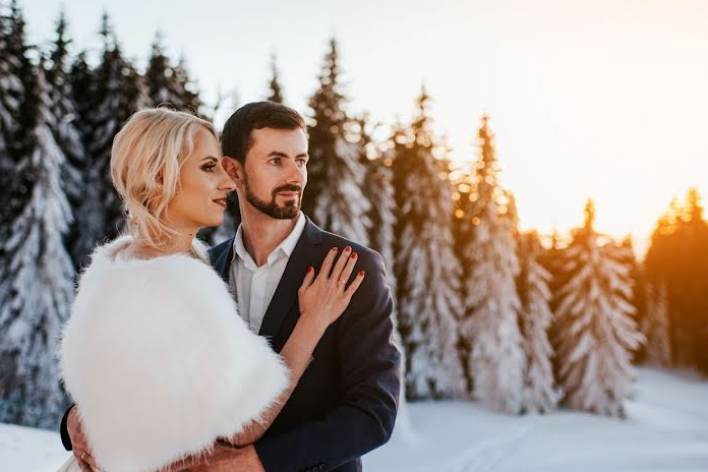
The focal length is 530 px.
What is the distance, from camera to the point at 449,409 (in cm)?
2948

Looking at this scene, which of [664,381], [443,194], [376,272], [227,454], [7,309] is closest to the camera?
[227,454]

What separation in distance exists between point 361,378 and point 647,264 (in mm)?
54510

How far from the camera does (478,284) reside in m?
30.4

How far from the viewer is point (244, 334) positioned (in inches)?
98.0

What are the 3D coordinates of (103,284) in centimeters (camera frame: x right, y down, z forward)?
(-123, 24, 254)

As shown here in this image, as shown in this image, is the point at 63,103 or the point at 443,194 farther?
the point at 443,194

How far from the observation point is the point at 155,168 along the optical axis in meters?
2.85

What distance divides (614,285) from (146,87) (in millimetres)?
27116

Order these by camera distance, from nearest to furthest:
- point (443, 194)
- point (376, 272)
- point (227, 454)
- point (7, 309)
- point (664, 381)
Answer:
1. point (227, 454)
2. point (376, 272)
3. point (7, 309)
4. point (443, 194)
5. point (664, 381)

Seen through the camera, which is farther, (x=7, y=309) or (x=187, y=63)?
(x=187, y=63)

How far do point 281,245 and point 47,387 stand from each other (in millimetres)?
23664

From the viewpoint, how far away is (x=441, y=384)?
3012 cm

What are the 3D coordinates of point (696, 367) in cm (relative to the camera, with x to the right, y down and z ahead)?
(2905, 1121, 4591)

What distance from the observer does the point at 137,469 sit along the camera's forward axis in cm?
240

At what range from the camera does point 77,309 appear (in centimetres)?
271

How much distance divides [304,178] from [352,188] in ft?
66.4

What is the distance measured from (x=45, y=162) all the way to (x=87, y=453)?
22.3 m

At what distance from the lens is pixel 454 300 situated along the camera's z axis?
98.3 feet

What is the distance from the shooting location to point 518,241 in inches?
1254

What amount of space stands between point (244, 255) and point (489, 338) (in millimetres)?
28030

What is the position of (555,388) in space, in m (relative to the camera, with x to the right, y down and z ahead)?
(12.33, 9.31, 32.67)
